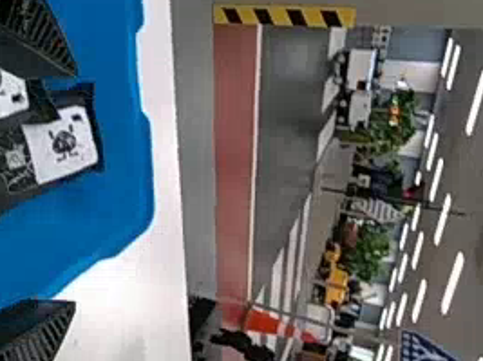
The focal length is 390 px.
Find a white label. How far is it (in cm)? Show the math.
Location: (60, 139)
Opposite edges: (53, 121), (70, 174)
Span in pixels = √((70 − 53)² + (174 − 121)²) = 56 px
True span ≈ 5.0 cm
Depth = focal length × true span ÷ span in pixels = 390 × 5.0 ÷ 56 = 34.8 cm
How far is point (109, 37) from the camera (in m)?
0.353
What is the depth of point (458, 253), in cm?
713.3
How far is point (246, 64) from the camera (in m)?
3.159
